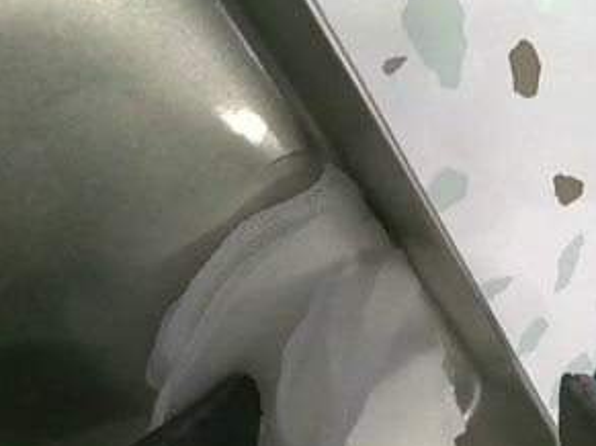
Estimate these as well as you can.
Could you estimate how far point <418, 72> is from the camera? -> About 0.149 metres from the camera.
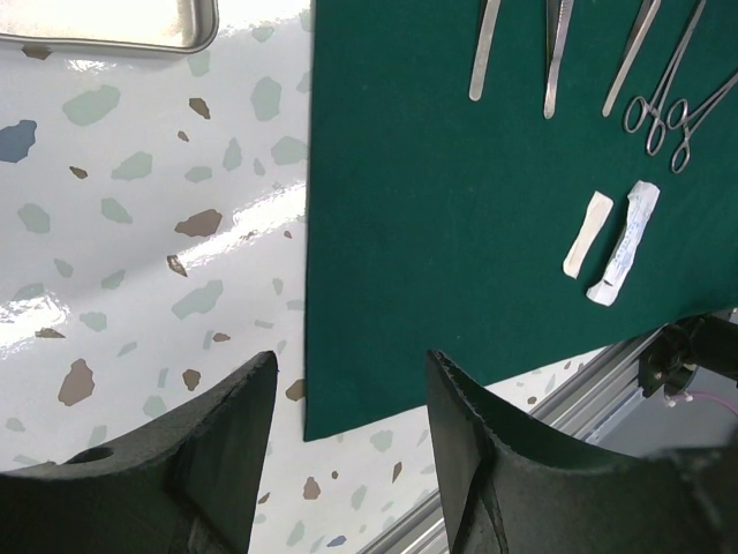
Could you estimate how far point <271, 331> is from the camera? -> About 0.242 metres from the camera.
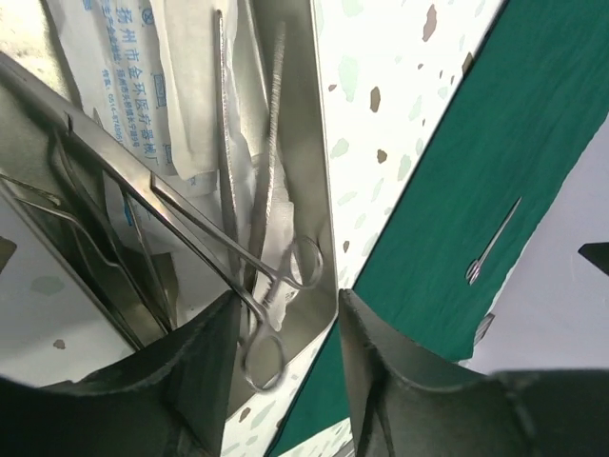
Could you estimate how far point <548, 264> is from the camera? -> About 0.802 metres from the camera.
